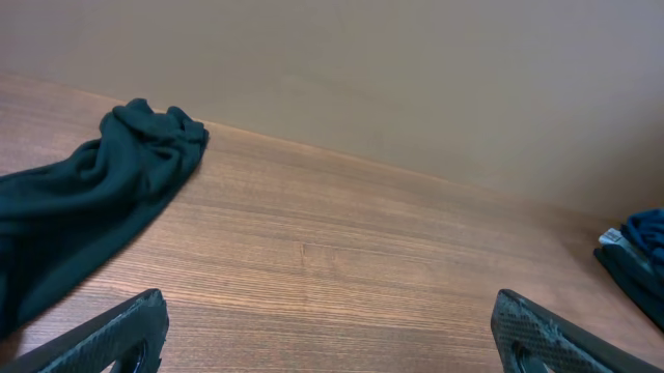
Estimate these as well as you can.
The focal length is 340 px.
Between the spot at pixel (204, 137) and the spot at pixel (562, 247), the nearer to the camera turns out to be the spot at pixel (204, 137).
The range from the camera to the spot at pixel (555, 250) is sixty centimetres.
The spot at pixel (520, 287) sits forty-six centimetres from the camera.
From the viewpoint of this photo, the spot at pixel (243, 283) is thirty-one centimetres away.
